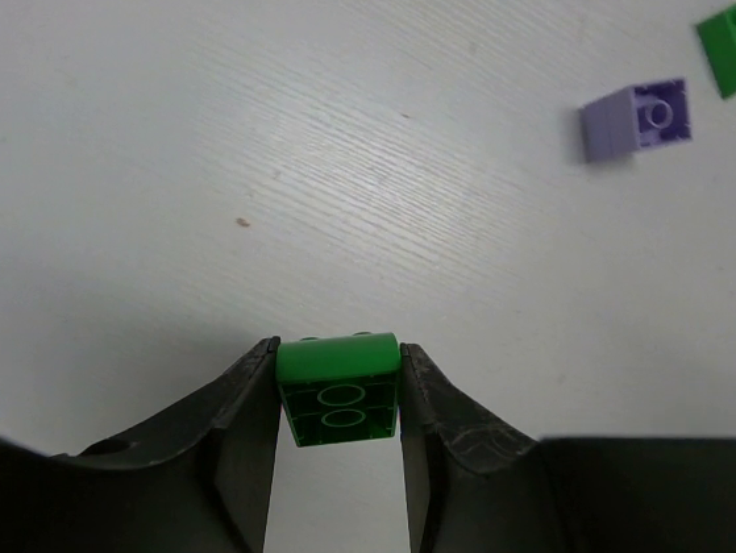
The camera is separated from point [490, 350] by 11.4 inches.
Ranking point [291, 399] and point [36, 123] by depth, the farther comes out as point [36, 123].
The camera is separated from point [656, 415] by 12.3 inches.
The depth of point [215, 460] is 3.0 inches.
